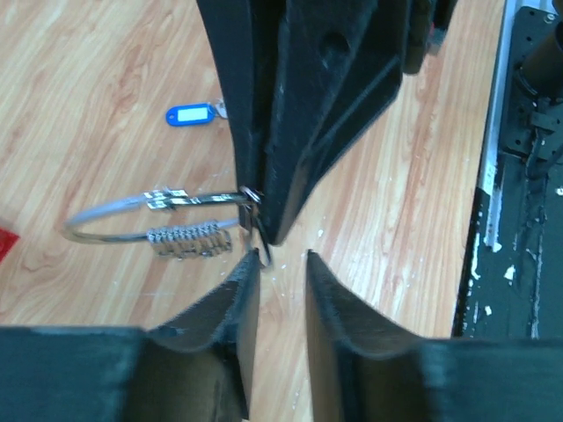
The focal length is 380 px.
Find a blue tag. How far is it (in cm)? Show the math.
Pixel: (190, 114)
Edge pixels: (165, 117), (214, 112)
Size in the image = √((214 - 165)² + (117 - 112)²) = 49 px
True size ≈ 4.9 cm
Depth = focal length × true size / size in the image = 380 × 4.9 / 49 = 38.0 cm
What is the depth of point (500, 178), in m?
0.39
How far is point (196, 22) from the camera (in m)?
0.41
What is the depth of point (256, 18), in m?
0.10
